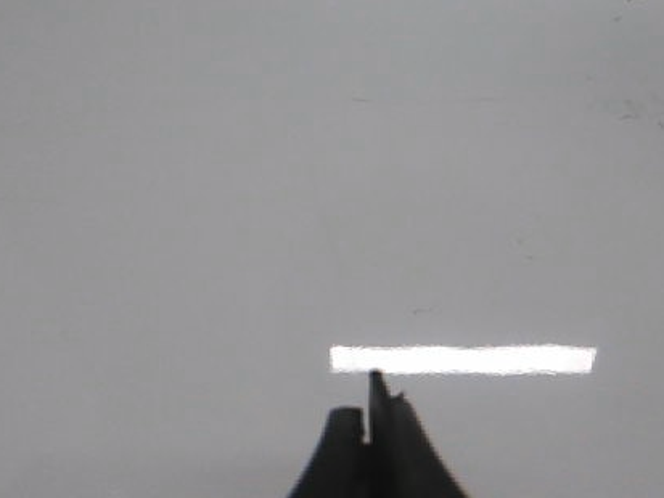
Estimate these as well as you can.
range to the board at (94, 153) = 0.370 m.
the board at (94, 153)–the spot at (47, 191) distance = 0.027 m.
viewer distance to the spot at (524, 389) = 0.333 m.
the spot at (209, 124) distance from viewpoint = 0.368 m.
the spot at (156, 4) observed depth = 0.381 m.
